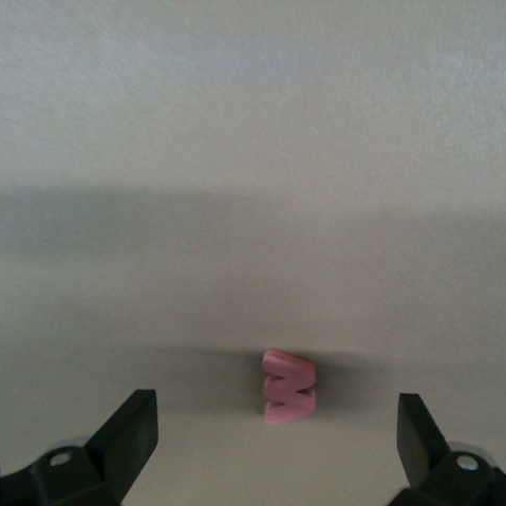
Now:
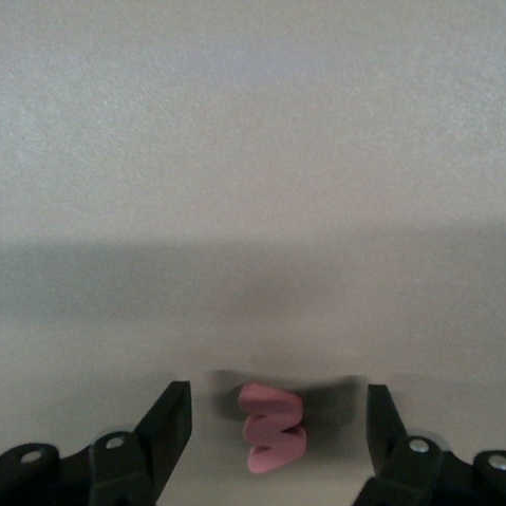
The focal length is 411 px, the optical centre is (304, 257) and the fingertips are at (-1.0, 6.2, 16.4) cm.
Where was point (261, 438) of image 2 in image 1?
[277, 396]
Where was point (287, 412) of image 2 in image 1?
[302, 376]
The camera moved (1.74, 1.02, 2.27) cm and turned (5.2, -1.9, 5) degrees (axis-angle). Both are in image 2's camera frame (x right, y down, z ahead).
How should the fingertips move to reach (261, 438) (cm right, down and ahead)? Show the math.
Same point in image 1: (277, 396)
Lens distortion: small
Without the rotation = (277, 396) rotated by (-5.2, 1.9, -5) degrees = (304, 440)
Disparity in x = 304 - 261 = 43 px
Pixels from centre = 304 - 304 = 0 px
Depth = (focal length * move right - pixels from centre * move ahead) / disparity = (411 * 1.74 - 0 * 2.27) / 43 = (715.14 - 0) / 43 = 715.14 / 43 = 16.6 cm
Right of the camera = (x - centre x) * depth / focal length = (261 - 304) * 16.6 / 411 = -1.7 cm
Down from the camera = (y - centre y) * depth / focal length = (438 - 257) * 16.6 / 411 = 7.3 cm
Offset = (right, down, depth) - fingertips = (-1.7, 7.3, 16.6) - (-1.0, 6.2, 16.4) = (-0.7, 1.1, 0.2) cm
Between the fingers? maybe
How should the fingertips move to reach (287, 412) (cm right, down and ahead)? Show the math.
Same point in image 1: (302, 376)
Lens distortion: small
Without the rotation = (302, 376) rotated by (-5.2, 1.9, -5) degrees = (328, 417)
Disparity in x = 328 - 287 = 41 px
Pixels from centre = 328 - 304 = 24 px
Depth = (focal length * move right - pixels from centre * move ahead) / disparity = (411 * 1.74 - 24 * 2.27) / 41 = (715.14 - 54.48) / 41 = 660.66 / 41 = 16.1 cm
Right of the camera = (x - centre x) * depth / focal length = (287 - 304) * 16.1 / 411 = -0.7 cm
Down from the camera = (y - centre y) * depth / focal length = (412 - 257) * 16.1 / 411 = 6.1 cm
Offset = (right, down, depth) - fingertips = (-0.7, 6.1, 16.1) - (-1.0, 6.2, 16.4) = (0.3, -0.1, -0.3) cm
Between the fingers? yes
